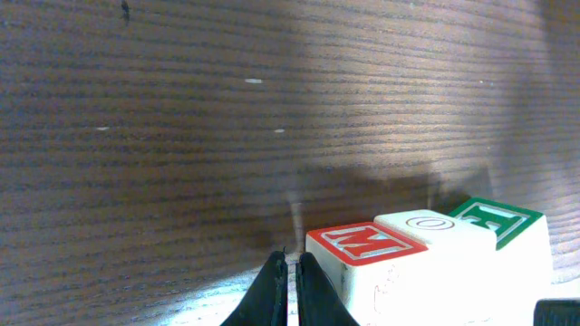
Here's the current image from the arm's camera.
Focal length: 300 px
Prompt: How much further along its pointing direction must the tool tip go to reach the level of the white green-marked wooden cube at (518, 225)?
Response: 0.019 metres.

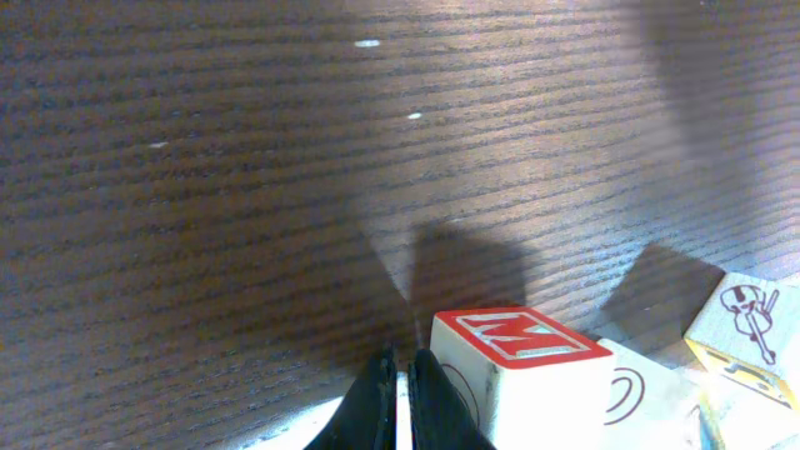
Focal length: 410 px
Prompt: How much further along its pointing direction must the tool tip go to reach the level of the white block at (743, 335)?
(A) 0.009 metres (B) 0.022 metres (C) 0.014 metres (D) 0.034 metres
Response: (D) 0.034 metres

